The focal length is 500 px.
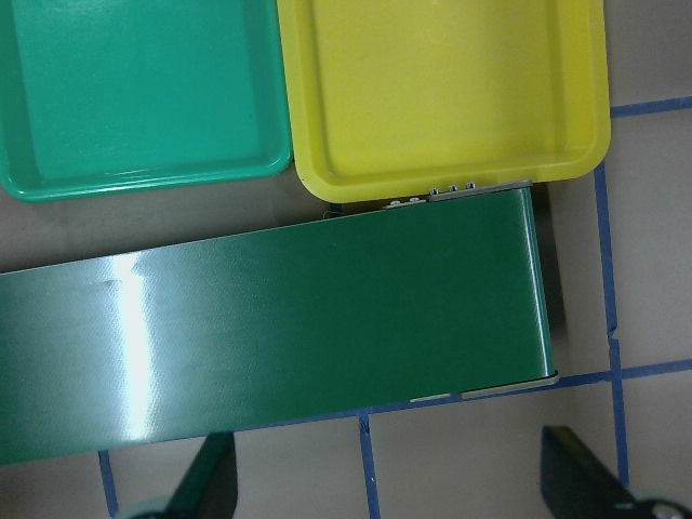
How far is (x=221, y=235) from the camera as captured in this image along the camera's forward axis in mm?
451

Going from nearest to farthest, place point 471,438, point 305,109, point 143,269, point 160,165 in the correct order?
1. point 143,269
2. point 305,109
3. point 160,165
4. point 471,438

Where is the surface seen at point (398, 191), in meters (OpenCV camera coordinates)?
(0.042, -0.057, 0.421)

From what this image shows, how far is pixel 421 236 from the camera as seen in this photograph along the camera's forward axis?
1.263 ft

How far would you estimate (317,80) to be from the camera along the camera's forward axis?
436 millimetres

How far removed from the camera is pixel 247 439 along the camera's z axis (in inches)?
18.46

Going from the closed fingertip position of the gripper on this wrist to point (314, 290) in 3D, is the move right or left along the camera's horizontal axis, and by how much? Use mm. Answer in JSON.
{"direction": "left", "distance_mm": 38}

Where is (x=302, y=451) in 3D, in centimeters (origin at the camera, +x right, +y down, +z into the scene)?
(-4.3, 18.0, 47.1)

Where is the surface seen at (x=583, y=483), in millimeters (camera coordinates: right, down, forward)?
(56, 53, 119)

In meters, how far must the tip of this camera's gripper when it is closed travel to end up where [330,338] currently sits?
0.232

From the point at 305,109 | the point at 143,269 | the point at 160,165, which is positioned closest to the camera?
the point at 143,269

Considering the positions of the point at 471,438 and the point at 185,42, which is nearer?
the point at 185,42

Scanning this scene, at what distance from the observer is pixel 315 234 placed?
384mm

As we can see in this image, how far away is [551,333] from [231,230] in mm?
307

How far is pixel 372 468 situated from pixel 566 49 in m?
0.415

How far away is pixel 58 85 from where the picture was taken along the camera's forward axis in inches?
17.16

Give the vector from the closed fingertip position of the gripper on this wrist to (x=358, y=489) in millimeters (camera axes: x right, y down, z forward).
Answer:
(-2, 160, 315)

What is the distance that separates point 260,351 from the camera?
0.391m

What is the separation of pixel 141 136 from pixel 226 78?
91 mm

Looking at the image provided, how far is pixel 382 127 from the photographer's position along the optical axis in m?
0.443

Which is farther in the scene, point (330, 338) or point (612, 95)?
point (612, 95)

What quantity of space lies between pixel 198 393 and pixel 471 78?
35.0cm

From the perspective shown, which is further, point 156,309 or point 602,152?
point 602,152

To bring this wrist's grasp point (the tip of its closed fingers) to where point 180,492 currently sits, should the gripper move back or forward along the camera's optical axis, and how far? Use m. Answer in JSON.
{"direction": "back", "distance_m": 0.048}

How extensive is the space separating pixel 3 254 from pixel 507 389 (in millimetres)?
452

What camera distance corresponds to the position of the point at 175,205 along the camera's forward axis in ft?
1.471

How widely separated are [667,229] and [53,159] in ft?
1.816
